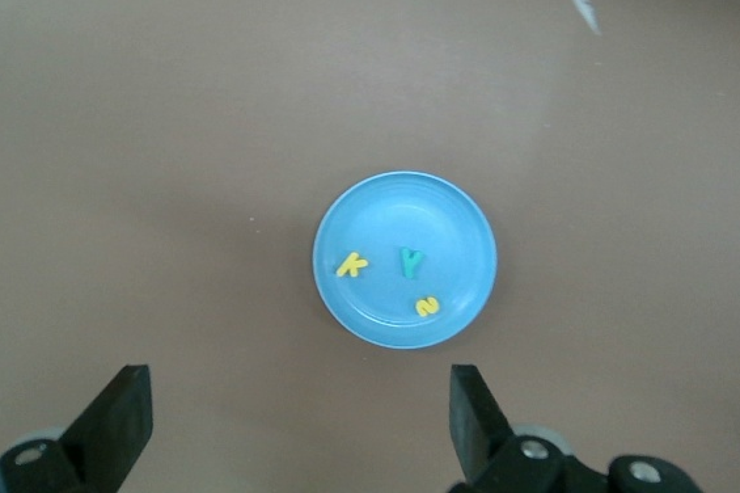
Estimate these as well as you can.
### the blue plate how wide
Around 0.198 m.

